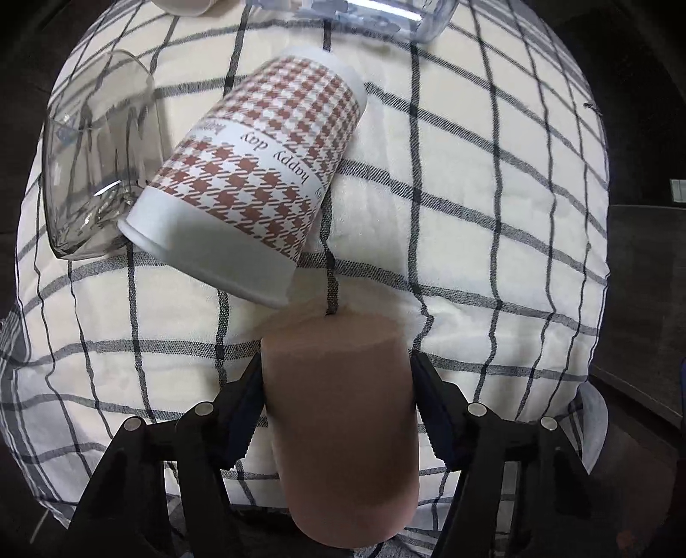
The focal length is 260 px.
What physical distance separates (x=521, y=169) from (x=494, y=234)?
0.186 feet

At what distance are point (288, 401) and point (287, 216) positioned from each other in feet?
0.21

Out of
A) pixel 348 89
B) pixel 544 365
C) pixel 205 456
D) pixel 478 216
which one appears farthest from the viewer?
pixel 544 365

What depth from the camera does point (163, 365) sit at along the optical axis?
0.13m

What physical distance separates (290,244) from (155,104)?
0.14 meters

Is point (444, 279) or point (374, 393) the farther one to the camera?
point (444, 279)

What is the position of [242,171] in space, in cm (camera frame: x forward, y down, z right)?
(6.2, -3.2, -2.6)

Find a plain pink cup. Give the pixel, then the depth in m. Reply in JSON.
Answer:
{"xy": [343, 429], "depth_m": 0.085}

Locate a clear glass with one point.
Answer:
(94, 159)

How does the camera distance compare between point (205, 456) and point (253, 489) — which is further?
point (253, 489)

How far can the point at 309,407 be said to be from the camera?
0.288 feet

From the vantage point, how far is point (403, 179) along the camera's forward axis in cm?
12.9

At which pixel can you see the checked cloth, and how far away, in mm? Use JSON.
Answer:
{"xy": [493, 215], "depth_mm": 138}

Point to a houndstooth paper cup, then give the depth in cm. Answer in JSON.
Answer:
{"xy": [253, 172], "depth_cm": 6.4}

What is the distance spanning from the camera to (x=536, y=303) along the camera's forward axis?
0.15m

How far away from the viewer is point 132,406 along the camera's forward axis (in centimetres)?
12.9

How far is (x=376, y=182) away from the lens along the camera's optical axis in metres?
0.13

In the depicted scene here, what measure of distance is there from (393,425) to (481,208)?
129 millimetres

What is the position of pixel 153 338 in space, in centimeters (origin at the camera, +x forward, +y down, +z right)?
(12.5, 2.8, -11.0)

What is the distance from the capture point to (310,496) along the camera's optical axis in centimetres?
8.6

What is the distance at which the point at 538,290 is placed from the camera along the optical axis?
15.1cm
